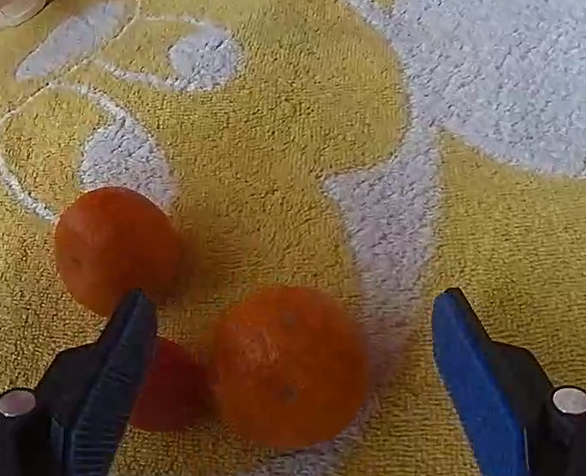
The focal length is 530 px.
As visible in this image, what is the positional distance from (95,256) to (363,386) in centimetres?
8.1

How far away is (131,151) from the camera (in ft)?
0.65

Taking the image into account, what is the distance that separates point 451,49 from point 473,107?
0.107 feet

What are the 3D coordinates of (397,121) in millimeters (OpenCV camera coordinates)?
(38, -41, 183)

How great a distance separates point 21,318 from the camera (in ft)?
0.56

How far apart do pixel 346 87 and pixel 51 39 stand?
0.588 ft

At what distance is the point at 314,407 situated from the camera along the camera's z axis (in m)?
0.12

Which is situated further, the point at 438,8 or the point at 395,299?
the point at 438,8

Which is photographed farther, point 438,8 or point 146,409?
point 438,8

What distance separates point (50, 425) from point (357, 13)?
20.5cm

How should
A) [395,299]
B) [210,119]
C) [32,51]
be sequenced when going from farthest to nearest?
1. [32,51]
2. [210,119]
3. [395,299]

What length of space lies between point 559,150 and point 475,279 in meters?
0.06

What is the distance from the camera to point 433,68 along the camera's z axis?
0.19 meters

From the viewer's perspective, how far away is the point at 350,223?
167mm

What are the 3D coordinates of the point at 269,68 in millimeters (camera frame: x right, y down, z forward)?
(-9, -68, 203)

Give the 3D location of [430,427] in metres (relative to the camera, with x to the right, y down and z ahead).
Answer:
(0.036, 0.051, 0.130)

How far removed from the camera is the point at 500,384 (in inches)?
3.36

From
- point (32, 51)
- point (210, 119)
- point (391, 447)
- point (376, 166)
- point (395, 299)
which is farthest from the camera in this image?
point (32, 51)

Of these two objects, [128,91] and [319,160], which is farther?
[128,91]

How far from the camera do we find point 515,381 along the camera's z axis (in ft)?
0.28

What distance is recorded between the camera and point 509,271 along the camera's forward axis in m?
0.15

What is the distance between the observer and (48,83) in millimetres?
233

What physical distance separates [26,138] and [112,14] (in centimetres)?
9.5
